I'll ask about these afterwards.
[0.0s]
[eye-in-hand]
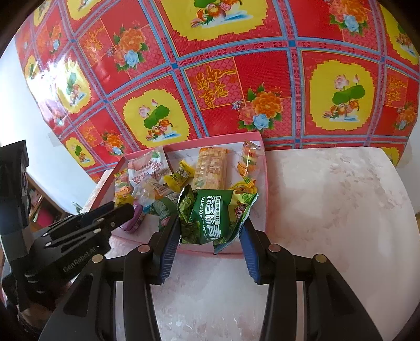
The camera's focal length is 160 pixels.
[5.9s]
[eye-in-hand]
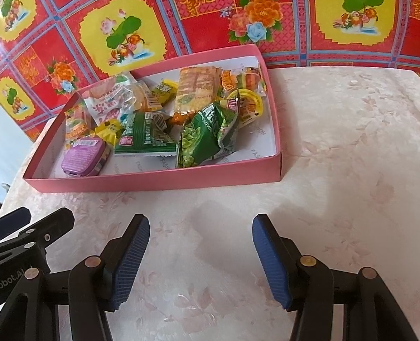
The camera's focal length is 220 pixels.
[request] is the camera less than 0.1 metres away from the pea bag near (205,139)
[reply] No.
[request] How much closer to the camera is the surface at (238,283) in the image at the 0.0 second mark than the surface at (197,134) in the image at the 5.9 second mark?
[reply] 0.038 metres.
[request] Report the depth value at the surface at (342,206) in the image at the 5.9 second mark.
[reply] Approximately 0.130 metres.
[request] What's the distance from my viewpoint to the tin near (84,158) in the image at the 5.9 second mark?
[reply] Approximately 0.196 metres.
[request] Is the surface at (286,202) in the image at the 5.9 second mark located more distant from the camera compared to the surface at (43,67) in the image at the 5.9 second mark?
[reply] No.
